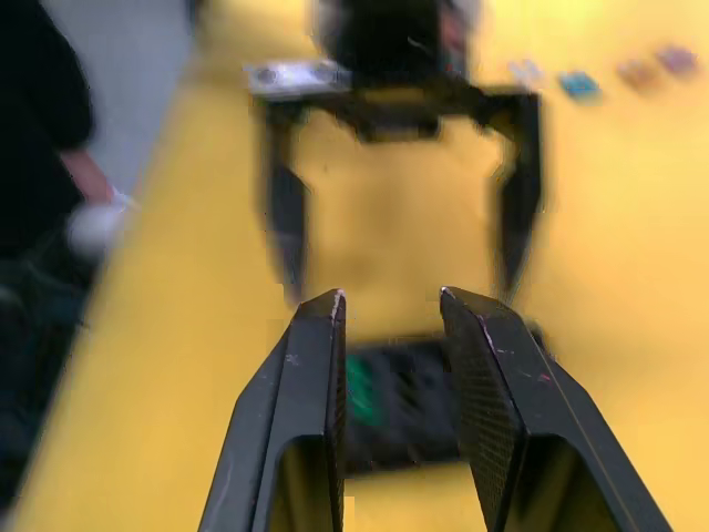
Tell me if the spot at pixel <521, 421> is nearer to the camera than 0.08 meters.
yes
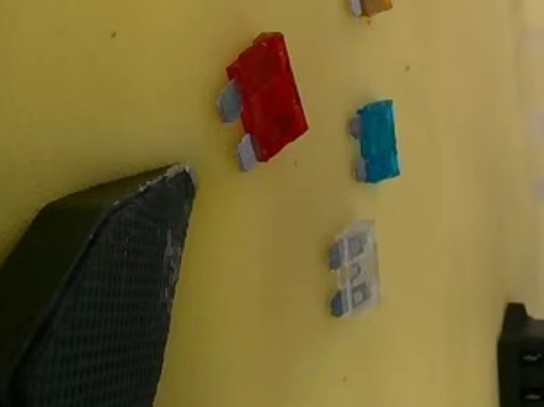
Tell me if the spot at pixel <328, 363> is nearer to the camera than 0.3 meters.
yes
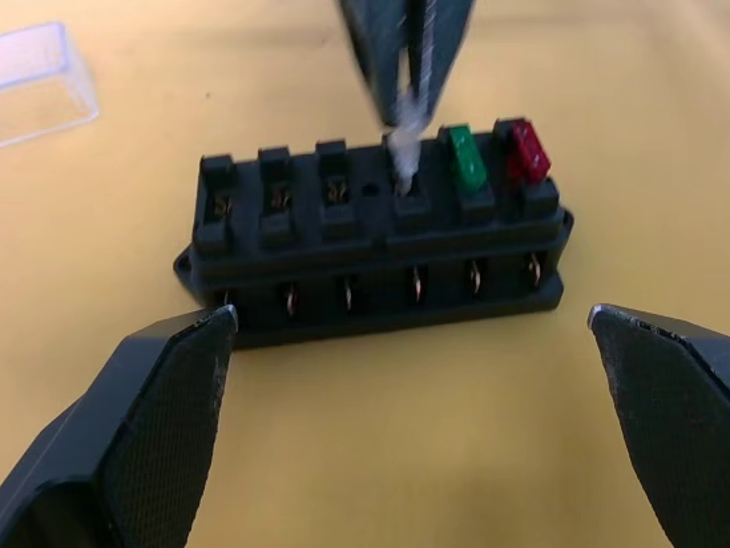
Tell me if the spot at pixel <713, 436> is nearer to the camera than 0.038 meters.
no
